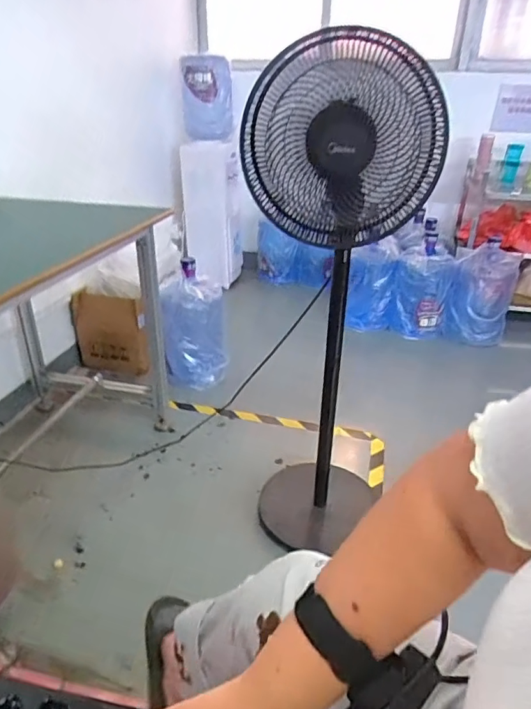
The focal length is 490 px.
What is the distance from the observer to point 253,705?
321 millimetres

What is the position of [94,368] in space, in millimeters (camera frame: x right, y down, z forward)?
(-749, 60, 2156)

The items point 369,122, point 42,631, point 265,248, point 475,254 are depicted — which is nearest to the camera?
point 369,122

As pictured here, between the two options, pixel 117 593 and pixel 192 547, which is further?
pixel 192 547

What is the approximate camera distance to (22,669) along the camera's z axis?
1007 millimetres

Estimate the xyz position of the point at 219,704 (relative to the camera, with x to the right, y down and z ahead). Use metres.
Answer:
(-0.030, 0.230, 0.324)

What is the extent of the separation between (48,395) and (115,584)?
83.8cm

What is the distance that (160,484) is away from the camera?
5.045 feet

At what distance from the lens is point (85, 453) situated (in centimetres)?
168.8

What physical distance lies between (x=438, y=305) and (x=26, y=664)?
2.06m

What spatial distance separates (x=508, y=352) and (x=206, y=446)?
1.78 m

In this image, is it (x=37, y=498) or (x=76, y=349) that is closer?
(x=37, y=498)

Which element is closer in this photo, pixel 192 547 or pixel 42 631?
pixel 42 631

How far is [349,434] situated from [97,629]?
96.7cm

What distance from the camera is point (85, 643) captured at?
1112 millimetres

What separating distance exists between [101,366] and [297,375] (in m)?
0.98

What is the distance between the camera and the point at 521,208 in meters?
2.43

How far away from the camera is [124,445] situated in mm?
1758

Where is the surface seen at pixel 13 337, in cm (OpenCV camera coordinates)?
(-84.0, -5.6, 164.2)

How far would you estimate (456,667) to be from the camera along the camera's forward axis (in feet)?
1.42

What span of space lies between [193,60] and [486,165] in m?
1.56

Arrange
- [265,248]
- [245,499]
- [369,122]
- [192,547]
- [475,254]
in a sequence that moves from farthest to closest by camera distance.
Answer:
[265,248] > [475,254] > [245,499] > [192,547] > [369,122]

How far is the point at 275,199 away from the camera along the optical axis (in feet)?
3.03
